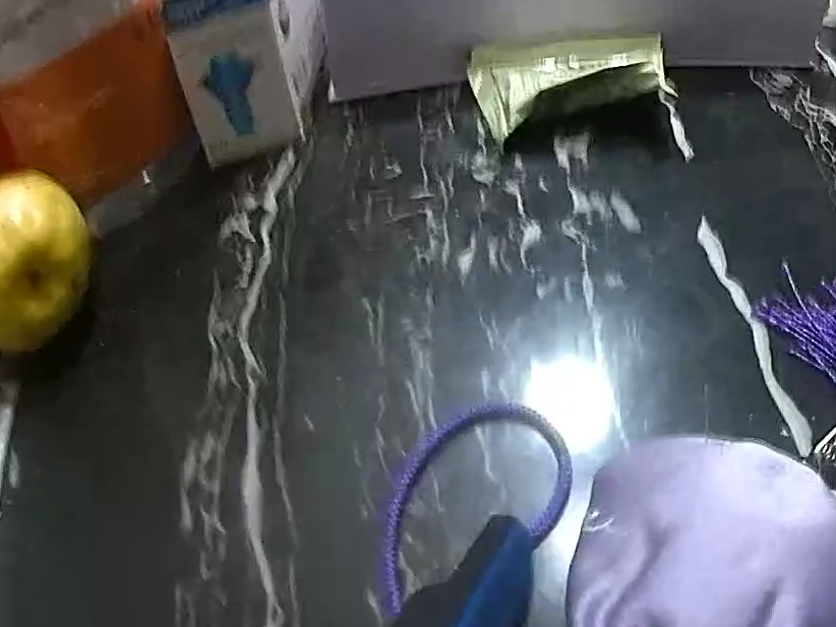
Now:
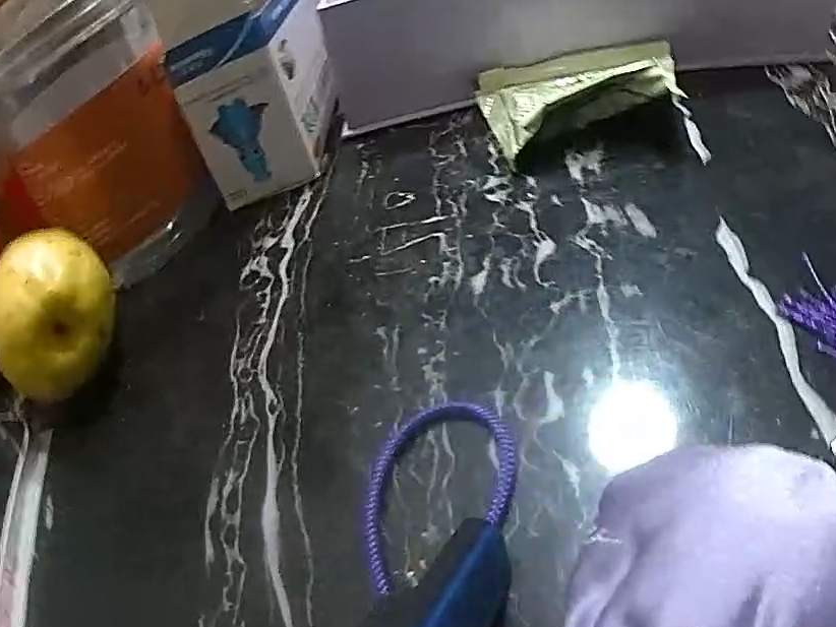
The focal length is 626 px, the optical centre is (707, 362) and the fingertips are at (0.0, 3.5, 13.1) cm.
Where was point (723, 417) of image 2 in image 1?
[700, 411]
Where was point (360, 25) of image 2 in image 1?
out of view
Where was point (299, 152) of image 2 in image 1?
[287, 113]
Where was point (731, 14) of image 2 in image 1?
[724, 16]
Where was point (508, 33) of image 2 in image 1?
[504, 12]
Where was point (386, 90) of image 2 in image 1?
[381, 59]
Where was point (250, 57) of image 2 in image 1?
[248, 12]
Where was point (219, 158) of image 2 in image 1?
[206, 112]
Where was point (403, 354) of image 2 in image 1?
[389, 327]
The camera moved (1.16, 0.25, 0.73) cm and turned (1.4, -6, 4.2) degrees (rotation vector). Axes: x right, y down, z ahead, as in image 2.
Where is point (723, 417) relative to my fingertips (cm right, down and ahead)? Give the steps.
Match in image 1: (700, 411)
Lens distortion: small
Without the rotation = (700, 411) rotated by (-1.4, 6, -4.2) degrees = (770, 425)
Shift in x = 770 − 723 = 47 px
Pixels from centre = 770 − 707 = 63 px
Depth = (focal length × move right − pixels from centre × move ahead) ÷ shift = (626 × 1.16 − 63 × 0.73) ÷ 47 = (726.16 − 45.99) ÷ 47 = 680.17 ÷ 47 = 14.5 cm
Right of the camera = (x − centre x) × depth ÷ focal length = (723 − 707) × 14.5 ÷ 626 = 0.4 cm
Down from the camera = (y − centre y) × depth ÷ focal length = (417 − 362) × 14.5 ÷ 626 = 1.3 cm
Offset = (right, down, depth) − fingertips = (0.4, 1.3, 14.5) − (0.0, 3.5, 13.1) = (0.4, -2.2, 1.4) cm
Would closing now pinch that exact spot? no
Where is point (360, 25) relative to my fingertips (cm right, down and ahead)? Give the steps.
Match in image 1: out of view, so can't triangulate
Depth ≈ 18.1 cm
Right of the camera ≈ -12.9 cm
Down from the camera ≈ -12.5 cm
Offset = (right, down, depth) − fingertips = (-12.9, -12.5, 18.1) − (0.0, 3.5, 13.1) = (-12.9, -16.0, 5.0) cm
Would closing now pinch that exact spot? no
